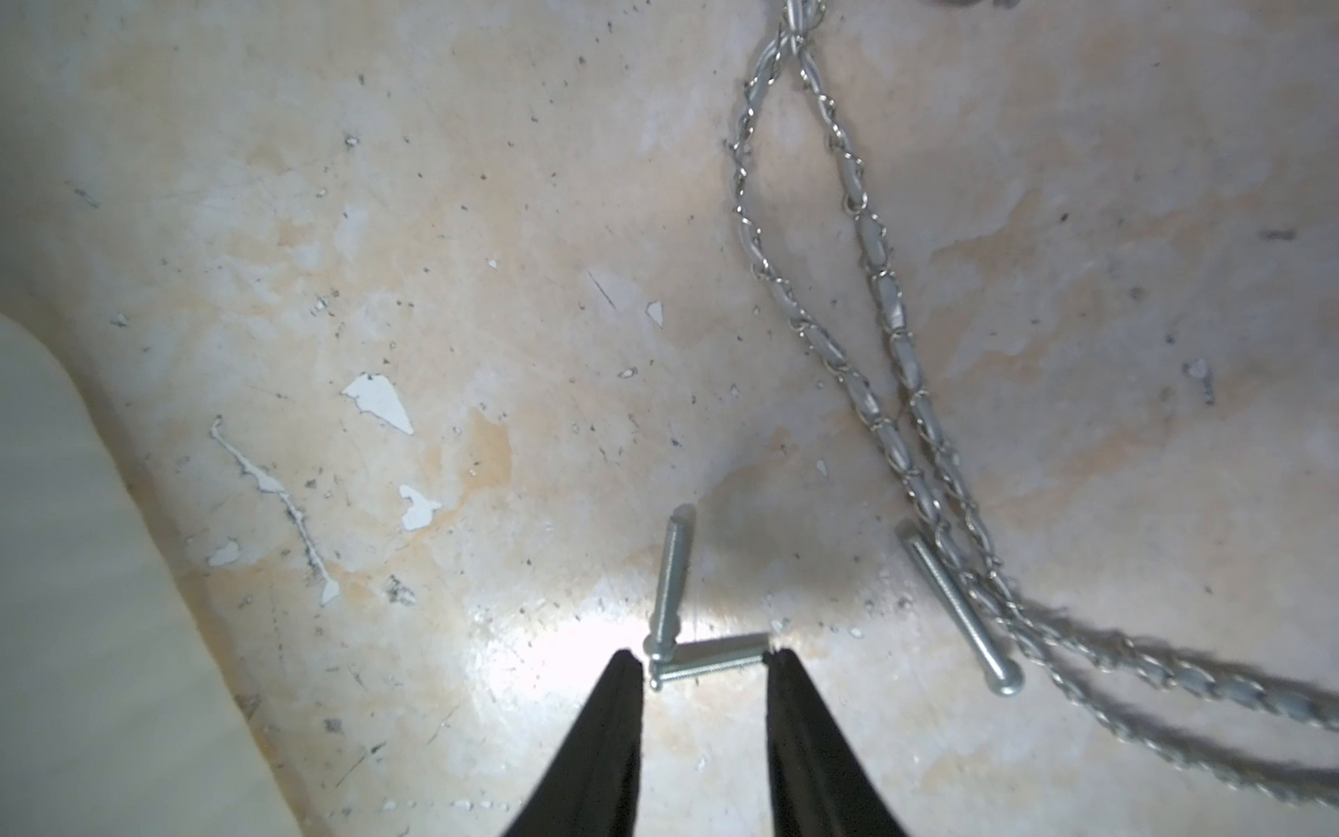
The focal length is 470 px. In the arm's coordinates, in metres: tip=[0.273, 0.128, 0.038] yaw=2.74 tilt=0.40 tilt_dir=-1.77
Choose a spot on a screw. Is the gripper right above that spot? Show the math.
Screw: pixel (657, 646)
Spot straight below the gripper: (687, 612)
Gap right in the picture ~ -0.007 m
Gap up in the picture ~ -0.009 m
Picture right, in the arm's axes = (cos(yaw), sin(yaw)) = (cos(2.74), sin(2.74)) = (-0.920, 0.391)
Picture up, in the arm's axes = (-sin(yaw), cos(yaw)) = (-0.391, -0.920)
Move = gap right * picture right + gap up * picture up = -0.007 * (-0.920, 0.391) + (-0.009) * (-0.391, -0.920) = (0.010, 0.006) m
Goal = tip + move = (0.273, 0.128) + (0.010, 0.006) = (0.283, 0.134) m
Distance to move = sqrt(0.010**2 + 0.006**2) = 0.012 m
Lined up (within 0.02 m)? 0.012 < 0.02, so yes
